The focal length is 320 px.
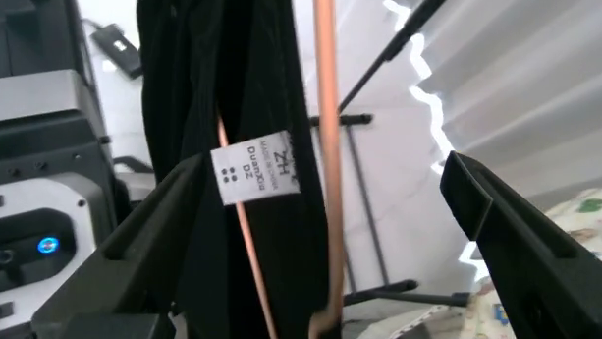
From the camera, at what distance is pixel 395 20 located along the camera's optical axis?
65.44 inches

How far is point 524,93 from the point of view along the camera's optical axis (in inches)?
45.52

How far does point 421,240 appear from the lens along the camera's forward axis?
52.49 inches

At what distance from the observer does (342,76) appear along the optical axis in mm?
1451

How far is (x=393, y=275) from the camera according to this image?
1.249 metres

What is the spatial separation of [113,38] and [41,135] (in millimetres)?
1010

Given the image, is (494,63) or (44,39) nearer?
(44,39)

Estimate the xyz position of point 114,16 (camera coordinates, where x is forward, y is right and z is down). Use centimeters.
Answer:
(121.5, -72.0, -59.2)

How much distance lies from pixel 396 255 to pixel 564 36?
944 millimetres

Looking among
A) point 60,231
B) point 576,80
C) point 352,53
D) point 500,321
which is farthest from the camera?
point 352,53

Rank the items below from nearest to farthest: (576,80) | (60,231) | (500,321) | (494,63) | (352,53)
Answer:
1. (60,231)
2. (500,321)
3. (576,80)
4. (494,63)
5. (352,53)

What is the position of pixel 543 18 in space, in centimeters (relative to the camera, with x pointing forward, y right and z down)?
(106.2, 82.3, -51.3)

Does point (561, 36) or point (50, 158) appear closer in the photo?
point (50, 158)

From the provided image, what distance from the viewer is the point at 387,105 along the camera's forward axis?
1.484 metres

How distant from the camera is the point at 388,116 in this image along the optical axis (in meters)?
1.469

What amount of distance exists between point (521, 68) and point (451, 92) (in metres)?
0.349

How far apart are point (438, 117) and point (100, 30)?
4.840 feet

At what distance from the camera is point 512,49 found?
1.182 m

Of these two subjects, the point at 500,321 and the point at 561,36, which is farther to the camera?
the point at 561,36

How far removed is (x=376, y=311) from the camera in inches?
46.29

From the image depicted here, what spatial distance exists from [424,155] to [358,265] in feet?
1.986

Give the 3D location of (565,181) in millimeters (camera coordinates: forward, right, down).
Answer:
(1064, 898, 40)

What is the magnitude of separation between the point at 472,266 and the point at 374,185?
55.6 centimetres
